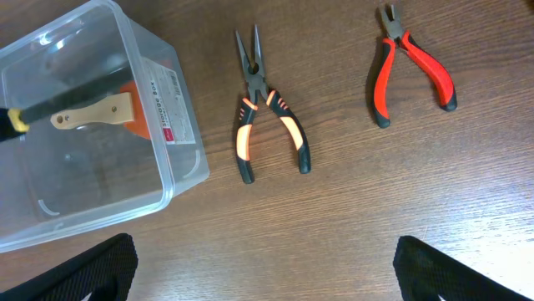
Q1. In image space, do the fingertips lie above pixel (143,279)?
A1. Yes.

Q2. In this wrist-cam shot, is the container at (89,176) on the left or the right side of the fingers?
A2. left

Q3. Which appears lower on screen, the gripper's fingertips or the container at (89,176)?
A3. The gripper's fingertips are lower in the image.

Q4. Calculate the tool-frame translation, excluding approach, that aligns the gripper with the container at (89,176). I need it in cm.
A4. In the gripper's own frame, pointing the fingers straight at the container at (89,176) calls for a shift of 23.8cm to the left and 11.2cm down.

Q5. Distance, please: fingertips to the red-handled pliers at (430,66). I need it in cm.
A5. 23.6cm away.

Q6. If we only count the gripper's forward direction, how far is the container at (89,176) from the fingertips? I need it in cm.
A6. I'd say 24.3cm.

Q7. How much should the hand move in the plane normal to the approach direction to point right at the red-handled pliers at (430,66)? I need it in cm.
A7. Move the gripper 14.8cm to the right and 3.9cm up.

